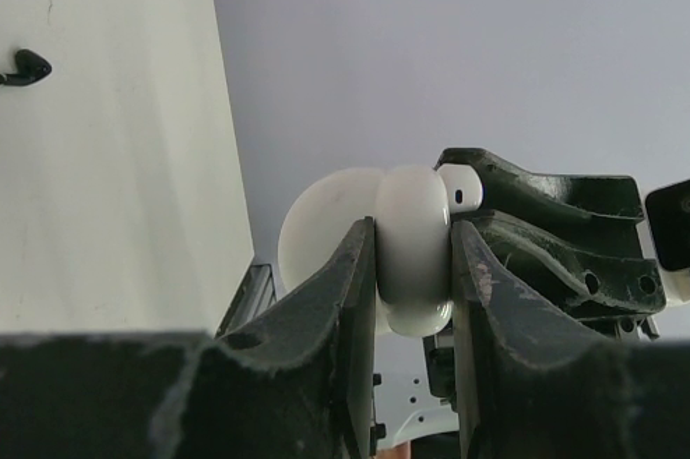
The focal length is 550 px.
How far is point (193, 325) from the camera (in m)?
0.49
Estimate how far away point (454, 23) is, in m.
0.75
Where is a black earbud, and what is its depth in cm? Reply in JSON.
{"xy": [31, 66], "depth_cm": 27.3}
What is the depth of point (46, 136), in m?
0.29
